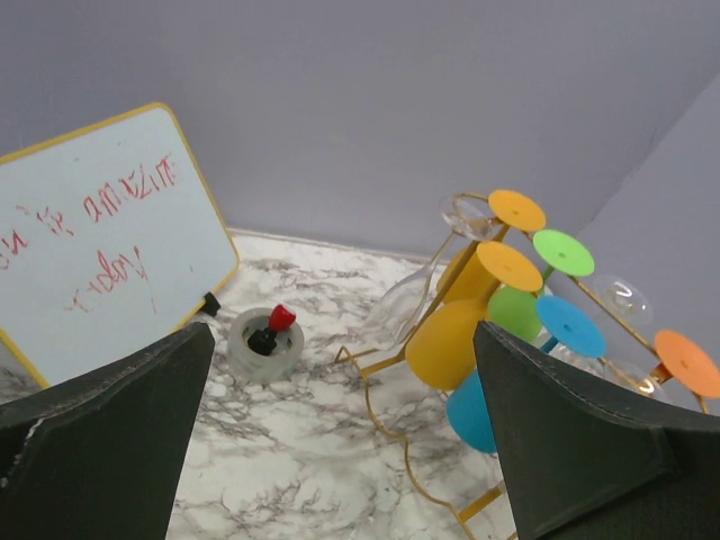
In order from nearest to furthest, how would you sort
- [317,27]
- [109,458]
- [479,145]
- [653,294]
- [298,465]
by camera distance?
[109,458] → [298,465] → [317,27] → [479,145] → [653,294]

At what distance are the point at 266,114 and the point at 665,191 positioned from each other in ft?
2.69

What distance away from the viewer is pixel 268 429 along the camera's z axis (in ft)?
1.94

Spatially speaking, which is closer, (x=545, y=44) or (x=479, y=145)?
(x=545, y=44)

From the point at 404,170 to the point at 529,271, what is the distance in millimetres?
450

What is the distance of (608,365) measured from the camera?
0.40m

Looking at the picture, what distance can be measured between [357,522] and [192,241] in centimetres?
44.9

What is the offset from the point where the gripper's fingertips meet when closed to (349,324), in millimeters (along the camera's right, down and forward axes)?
(-19, 68, 635)

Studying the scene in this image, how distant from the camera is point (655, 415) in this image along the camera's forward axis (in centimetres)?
7.1

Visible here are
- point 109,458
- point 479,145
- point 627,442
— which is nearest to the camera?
point 627,442

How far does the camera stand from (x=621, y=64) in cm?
77.5

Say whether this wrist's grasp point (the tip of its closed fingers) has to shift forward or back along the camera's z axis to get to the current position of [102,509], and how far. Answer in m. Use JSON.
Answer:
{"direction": "back", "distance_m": 0.062}

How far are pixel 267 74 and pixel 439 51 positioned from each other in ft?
0.89

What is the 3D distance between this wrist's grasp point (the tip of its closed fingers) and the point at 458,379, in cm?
38.1

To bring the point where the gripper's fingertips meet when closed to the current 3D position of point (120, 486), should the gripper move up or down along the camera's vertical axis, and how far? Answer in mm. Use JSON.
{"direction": "down", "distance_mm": 26}

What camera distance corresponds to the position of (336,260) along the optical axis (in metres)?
0.90

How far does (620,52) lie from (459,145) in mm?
310

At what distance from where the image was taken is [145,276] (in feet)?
1.90

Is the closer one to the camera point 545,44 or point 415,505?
point 415,505

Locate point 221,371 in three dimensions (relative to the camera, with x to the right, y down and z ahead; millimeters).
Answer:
(-203, 137, 626)

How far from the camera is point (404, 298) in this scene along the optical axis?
0.54 m

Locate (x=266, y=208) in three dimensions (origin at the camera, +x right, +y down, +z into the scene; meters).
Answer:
(-0.188, -0.128, 0.847)

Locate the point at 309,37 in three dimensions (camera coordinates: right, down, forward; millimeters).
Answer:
(-78, -345, 636)

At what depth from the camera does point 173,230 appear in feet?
2.05

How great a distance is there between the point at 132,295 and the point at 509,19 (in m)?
0.68

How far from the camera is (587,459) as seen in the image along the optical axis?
0.08 metres

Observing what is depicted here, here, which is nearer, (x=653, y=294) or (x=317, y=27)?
(x=317, y=27)
